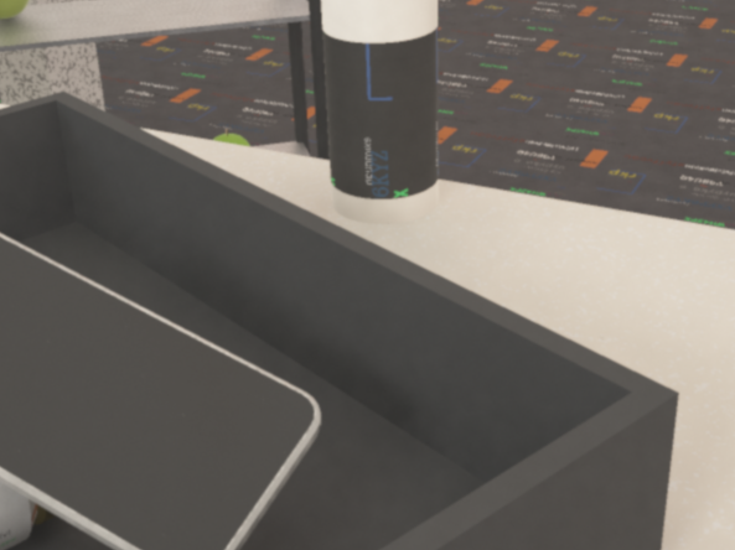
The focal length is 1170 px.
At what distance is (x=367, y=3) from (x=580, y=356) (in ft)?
0.891

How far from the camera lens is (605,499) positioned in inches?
14.03

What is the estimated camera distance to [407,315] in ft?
1.453

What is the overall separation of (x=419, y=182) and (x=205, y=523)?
1.047ft

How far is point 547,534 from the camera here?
1.116ft

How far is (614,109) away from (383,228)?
2.087 m

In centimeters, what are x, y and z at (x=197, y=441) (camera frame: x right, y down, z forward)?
(-5.5, 5.4, 37.6)

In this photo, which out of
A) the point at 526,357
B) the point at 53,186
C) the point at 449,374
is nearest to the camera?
the point at 526,357

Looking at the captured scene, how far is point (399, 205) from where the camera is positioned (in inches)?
25.25

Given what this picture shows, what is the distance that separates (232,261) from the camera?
0.533 metres

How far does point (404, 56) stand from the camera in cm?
60.2

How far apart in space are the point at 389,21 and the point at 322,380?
0.646 ft

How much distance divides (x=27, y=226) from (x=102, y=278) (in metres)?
0.070

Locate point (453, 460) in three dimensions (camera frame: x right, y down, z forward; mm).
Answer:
(33, 72, 452)

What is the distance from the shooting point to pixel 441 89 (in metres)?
2.780

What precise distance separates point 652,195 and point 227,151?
160.8cm

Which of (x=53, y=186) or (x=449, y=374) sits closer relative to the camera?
(x=449, y=374)

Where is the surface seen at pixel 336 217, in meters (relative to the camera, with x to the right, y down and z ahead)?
(-0.017, -0.032, 0.655)

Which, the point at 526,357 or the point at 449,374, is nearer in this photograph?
the point at 526,357

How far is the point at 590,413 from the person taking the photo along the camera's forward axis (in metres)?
0.383

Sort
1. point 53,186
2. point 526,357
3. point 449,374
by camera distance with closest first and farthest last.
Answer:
1. point 526,357
2. point 449,374
3. point 53,186

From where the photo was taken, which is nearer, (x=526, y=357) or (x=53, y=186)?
(x=526, y=357)

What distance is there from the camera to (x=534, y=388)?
15.76 inches
